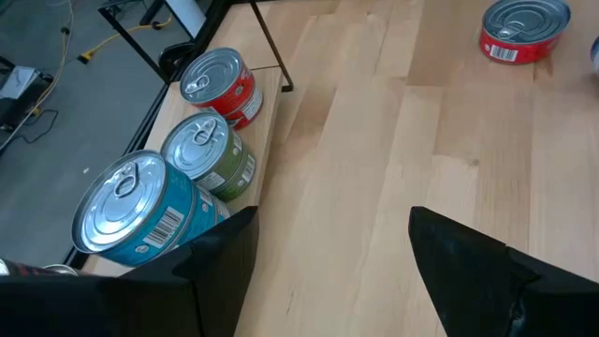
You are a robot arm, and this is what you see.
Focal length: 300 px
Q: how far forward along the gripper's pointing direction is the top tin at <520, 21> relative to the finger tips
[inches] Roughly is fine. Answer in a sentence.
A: Only counting the approach direction, the top tin at <520, 21> is forward of the fingertip plane by 12 inches.
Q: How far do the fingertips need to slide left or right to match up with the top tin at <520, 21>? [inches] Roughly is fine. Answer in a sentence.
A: The TCP must translate sideways to align with the top tin at <520, 21>, by 10 inches to the right.
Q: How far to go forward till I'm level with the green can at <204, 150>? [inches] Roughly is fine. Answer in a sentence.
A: Along the gripper's pointing direction, the green can at <204, 150> lies ahead of the fingertips by 8 inches.
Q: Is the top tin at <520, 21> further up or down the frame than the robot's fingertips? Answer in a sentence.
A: In the frame, the top tin at <520, 21> appears further up.
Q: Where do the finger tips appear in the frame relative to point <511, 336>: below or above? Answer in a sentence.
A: In the frame, the finger tips are above point <511, 336>.
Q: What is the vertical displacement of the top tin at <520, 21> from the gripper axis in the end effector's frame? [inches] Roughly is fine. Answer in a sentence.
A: Measured in the wrist cam image, the top tin at <520, 21>'s vertical distance from the end effector's aim line is 4 inches up.
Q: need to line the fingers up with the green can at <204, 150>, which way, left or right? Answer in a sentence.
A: To reach the green can at <204, 150>, the hand has to go left.
